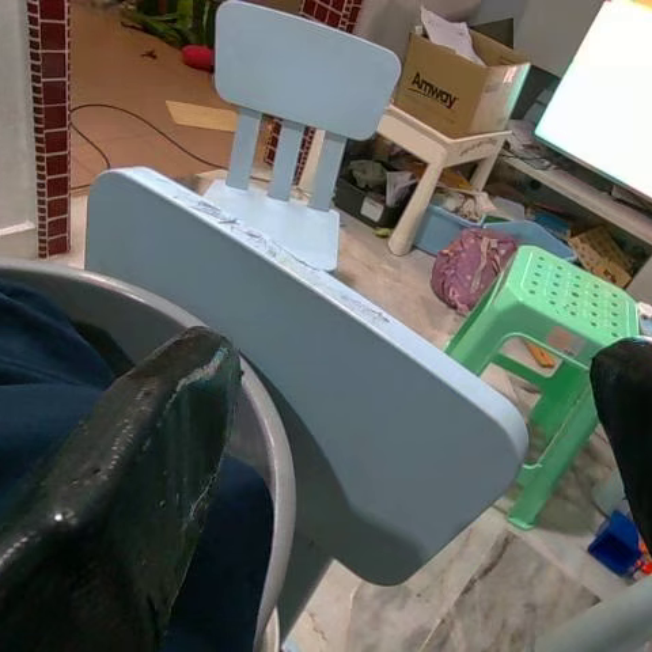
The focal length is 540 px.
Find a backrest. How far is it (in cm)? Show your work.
Location: (285, 67)
Edge pixels: (216, 88), (374, 130)
Span in pixels = √((374 − 216)² + (130 − 88)²) = 163 px
Real span ≈ 29.7 cm
Depth = focal length × real span ÷ span in pixels = 540 × 29.7 ÷ 163 = 98.4 cm
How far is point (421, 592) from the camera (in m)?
0.870
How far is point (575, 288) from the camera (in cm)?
96.0
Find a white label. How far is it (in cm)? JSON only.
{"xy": [370, 209], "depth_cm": 155.9}
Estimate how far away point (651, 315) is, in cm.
123.6
